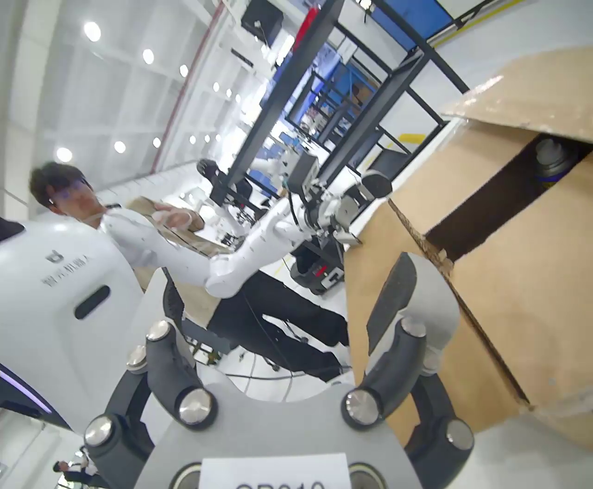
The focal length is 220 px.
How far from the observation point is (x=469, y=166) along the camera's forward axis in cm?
24.5

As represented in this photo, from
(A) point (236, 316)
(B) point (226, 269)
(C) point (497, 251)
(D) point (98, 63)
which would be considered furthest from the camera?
(D) point (98, 63)

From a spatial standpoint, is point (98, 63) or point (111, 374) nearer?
point (111, 374)

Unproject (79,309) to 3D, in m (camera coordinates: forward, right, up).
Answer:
(0.329, -0.333, -0.107)

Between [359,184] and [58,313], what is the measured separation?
506 mm

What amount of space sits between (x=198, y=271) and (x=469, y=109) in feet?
2.246

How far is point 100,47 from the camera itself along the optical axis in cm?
278.9

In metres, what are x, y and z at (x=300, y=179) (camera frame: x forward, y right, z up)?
(0.372, 0.009, 0.099)

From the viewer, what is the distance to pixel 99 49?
2.792 meters

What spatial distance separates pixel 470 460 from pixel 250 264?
544mm

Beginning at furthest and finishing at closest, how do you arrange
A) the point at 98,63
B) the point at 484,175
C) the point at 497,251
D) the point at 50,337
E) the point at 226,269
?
the point at 98,63 → the point at 226,269 → the point at 50,337 → the point at 484,175 → the point at 497,251

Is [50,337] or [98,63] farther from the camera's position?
[98,63]

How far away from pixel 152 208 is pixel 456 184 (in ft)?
3.832

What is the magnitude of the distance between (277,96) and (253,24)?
8.482 feet

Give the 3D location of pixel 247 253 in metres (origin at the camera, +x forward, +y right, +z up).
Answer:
(0.617, -0.129, -0.038)

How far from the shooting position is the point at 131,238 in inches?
21.45

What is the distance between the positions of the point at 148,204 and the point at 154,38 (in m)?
4.357

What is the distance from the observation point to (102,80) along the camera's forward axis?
312.9 cm

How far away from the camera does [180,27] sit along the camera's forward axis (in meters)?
3.754

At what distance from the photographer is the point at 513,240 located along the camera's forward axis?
0.518ft

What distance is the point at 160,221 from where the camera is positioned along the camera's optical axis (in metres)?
0.971

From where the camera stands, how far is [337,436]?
5.7 centimetres
